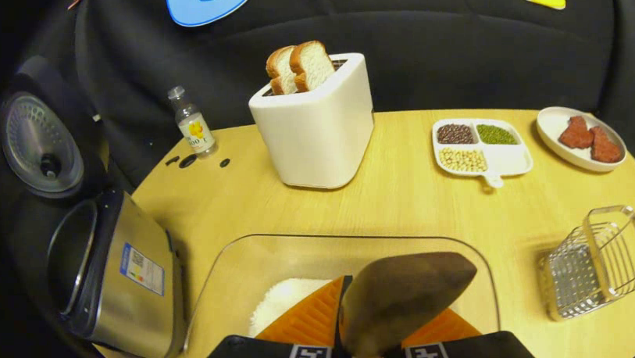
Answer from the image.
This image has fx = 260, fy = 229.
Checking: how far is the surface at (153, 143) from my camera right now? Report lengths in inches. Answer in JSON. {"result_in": 28.2}
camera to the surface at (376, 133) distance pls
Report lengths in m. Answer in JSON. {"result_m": 0.459}
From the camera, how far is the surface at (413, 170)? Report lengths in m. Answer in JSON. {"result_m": 0.358}
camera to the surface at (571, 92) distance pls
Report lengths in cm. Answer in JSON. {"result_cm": 41.6}
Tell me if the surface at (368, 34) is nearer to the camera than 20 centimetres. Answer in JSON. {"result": false}
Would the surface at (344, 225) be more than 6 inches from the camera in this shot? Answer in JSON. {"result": true}
